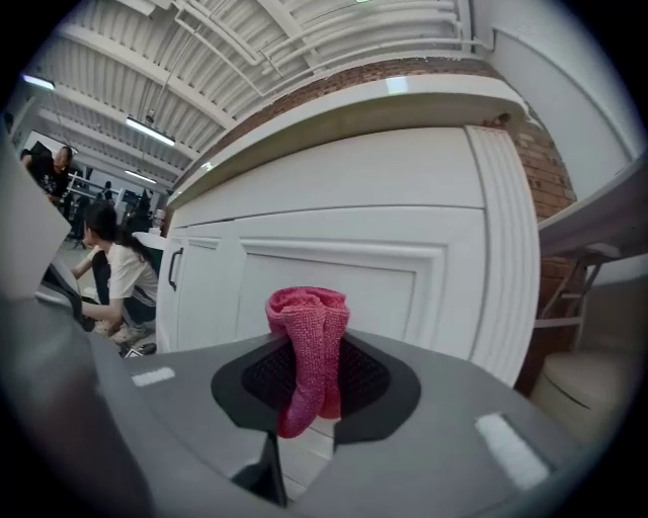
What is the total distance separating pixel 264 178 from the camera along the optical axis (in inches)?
8.32

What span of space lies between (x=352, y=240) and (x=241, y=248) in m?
0.16

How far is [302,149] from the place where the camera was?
0.625ft

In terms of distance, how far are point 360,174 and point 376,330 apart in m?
0.14

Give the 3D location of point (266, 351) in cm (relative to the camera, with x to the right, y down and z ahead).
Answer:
(-3.0, 5.1, 7.0)

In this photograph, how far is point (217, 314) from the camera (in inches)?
8.26

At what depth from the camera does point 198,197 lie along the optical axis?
358mm

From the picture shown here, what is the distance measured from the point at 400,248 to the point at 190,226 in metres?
0.50

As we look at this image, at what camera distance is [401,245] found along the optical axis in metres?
0.11

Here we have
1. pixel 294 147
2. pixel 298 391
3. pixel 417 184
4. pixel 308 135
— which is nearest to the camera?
pixel 298 391

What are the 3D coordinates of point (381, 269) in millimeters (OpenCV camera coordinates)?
(46, 11, 116)

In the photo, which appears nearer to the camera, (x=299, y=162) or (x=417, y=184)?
(x=417, y=184)

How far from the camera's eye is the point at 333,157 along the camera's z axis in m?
0.16

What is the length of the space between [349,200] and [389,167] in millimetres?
49

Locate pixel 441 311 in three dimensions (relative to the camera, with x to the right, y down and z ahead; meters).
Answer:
(0.083, 0.039, 0.088)

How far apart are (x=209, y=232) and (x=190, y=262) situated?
113 millimetres

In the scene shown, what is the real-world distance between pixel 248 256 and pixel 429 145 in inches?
9.49

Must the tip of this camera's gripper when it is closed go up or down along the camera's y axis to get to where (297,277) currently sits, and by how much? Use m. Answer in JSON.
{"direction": "up", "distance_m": 0.030}

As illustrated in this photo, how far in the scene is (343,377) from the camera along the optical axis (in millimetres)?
87

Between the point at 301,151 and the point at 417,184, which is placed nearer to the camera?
the point at 417,184

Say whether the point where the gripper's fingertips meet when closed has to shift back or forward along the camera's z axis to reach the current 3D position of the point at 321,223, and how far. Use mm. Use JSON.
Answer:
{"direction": "forward", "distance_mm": 41}

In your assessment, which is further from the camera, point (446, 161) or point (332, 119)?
point (332, 119)

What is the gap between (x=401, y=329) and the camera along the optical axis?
101 millimetres

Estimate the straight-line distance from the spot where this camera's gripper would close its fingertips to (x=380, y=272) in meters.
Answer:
0.07

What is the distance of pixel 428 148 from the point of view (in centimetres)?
10.8

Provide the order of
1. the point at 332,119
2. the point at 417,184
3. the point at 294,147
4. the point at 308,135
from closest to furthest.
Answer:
the point at 417,184 → the point at 332,119 → the point at 308,135 → the point at 294,147

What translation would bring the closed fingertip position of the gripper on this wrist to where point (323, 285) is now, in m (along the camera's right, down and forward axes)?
(0.007, -0.025, 0.029)
